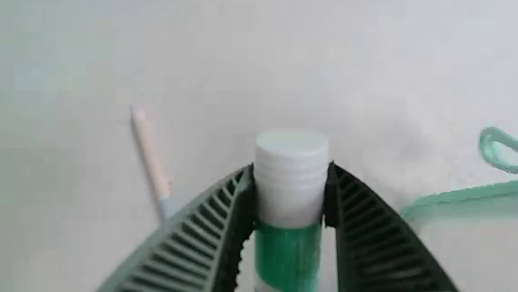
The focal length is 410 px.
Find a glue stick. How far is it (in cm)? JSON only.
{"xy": [292, 158], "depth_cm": 11.5}
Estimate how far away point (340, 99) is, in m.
0.367
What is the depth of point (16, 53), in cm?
36.3
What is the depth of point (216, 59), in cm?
37.2
